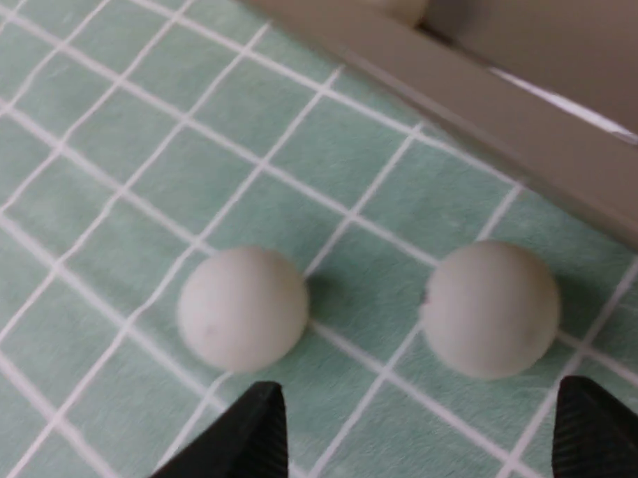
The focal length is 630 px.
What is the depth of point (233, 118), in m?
0.28
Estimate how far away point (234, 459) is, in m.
0.09
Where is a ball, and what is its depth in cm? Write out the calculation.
Position in the image: (245, 294)
Opposite edges: (197, 354), (289, 262)
Size in the image = sqrt((289 - 197)^2 + (354 - 262)^2) = 130 px
Actual size: about 4.1 cm
Distance from the camera = focal length * actual size / size in the image = 630 * 4.1 / 130 = 19.9 cm
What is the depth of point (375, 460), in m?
0.20
